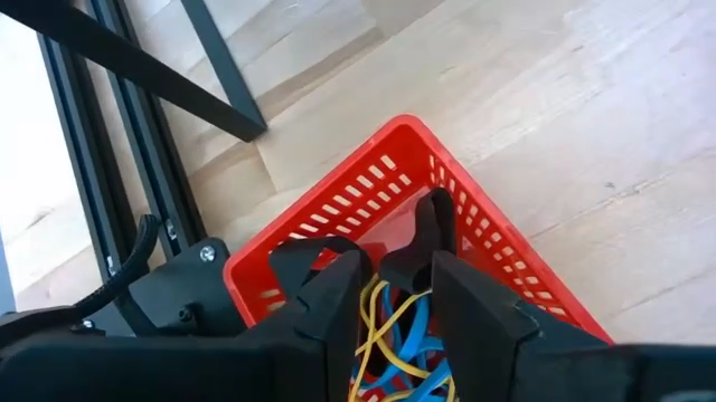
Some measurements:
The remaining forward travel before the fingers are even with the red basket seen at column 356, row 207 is 76 mm.
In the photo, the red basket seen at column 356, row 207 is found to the left of the gripper.
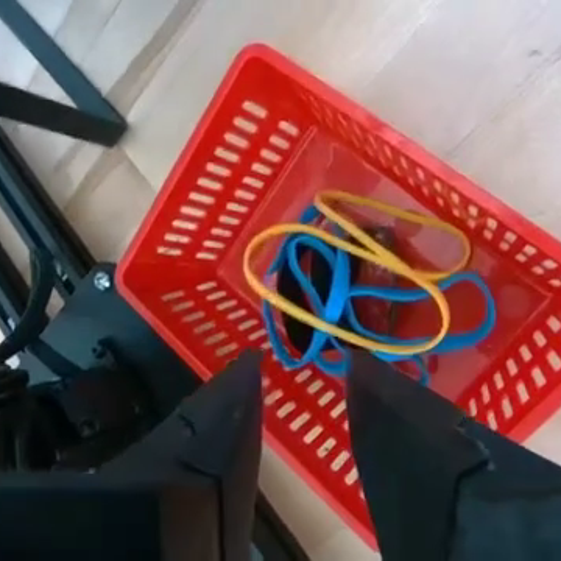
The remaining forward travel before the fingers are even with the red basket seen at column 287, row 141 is 137 mm.
